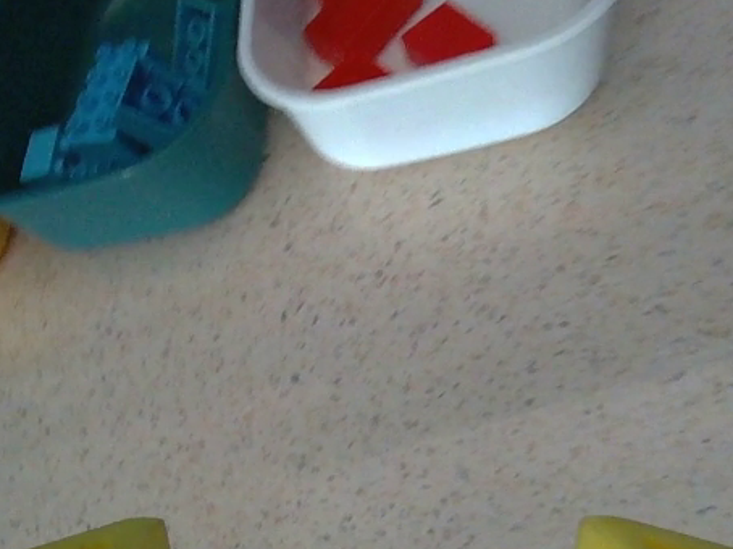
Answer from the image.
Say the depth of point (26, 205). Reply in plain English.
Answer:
29.2 centimeters or so.
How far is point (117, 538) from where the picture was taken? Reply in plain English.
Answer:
Approximately 7.9 centimeters.
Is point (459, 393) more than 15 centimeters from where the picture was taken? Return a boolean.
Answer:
True
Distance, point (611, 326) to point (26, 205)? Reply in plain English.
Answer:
I'd say 26.1 centimeters.
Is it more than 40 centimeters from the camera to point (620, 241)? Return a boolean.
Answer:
False
